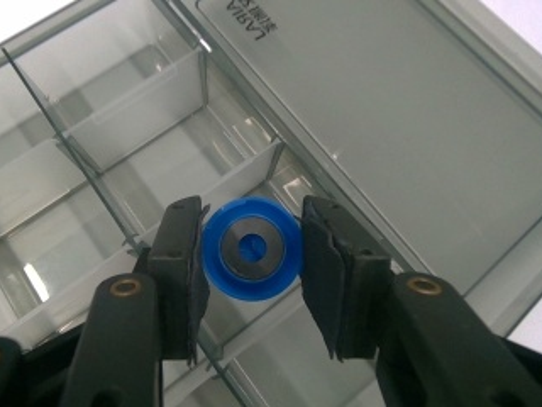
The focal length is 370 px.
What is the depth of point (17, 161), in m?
0.13
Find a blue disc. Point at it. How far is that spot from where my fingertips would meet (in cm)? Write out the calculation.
Where the fingertips would meet: pixel (248, 231), depth ~ 11.2 cm
Blue disc: pixel (251, 233), depth ~ 9.1 cm
Forward = object depth - fingertip depth = 9.1 - 11.2 = -2.1 cm
Right of the fingertips ~ -0.1 cm
Down from the fingertips ~ -0.1 cm
Straight-line distance = sqrt(forward**2 + right**2 + down**2) = sqrt((-2.1)**2 + (-0.1)**2 + (-0.1)**2) = 2.1 cm
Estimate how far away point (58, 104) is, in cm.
18.1
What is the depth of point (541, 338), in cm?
15.2
